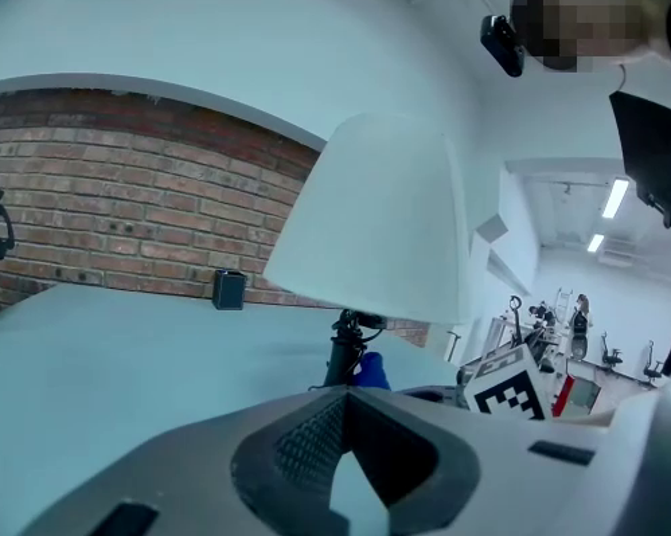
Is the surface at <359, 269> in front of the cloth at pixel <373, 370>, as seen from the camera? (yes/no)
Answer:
Yes.
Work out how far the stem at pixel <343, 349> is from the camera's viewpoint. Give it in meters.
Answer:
About 0.228 meters.
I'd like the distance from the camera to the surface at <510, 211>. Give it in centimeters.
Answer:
About 148.4 centimeters.
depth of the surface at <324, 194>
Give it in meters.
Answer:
About 0.156 meters.
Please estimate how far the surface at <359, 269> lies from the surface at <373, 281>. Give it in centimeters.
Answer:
About 1.2 centimeters.
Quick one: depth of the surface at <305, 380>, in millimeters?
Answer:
About 355 millimeters.
